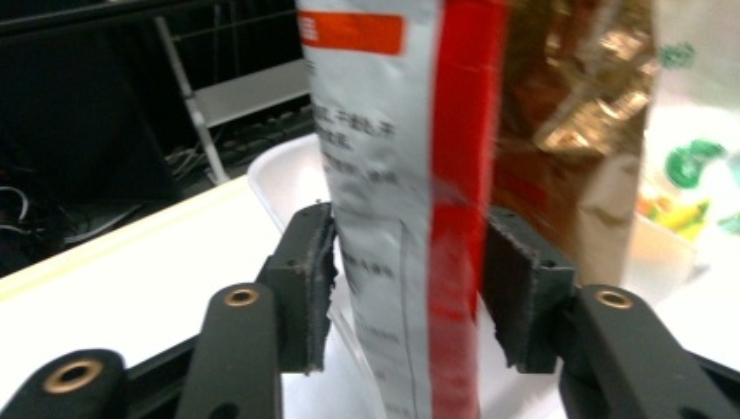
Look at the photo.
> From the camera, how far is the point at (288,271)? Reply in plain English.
Around 7.2 cm.
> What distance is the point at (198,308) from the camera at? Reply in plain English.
About 22.9 cm from the camera.
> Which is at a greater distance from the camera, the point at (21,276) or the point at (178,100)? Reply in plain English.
The point at (178,100) is more distant.
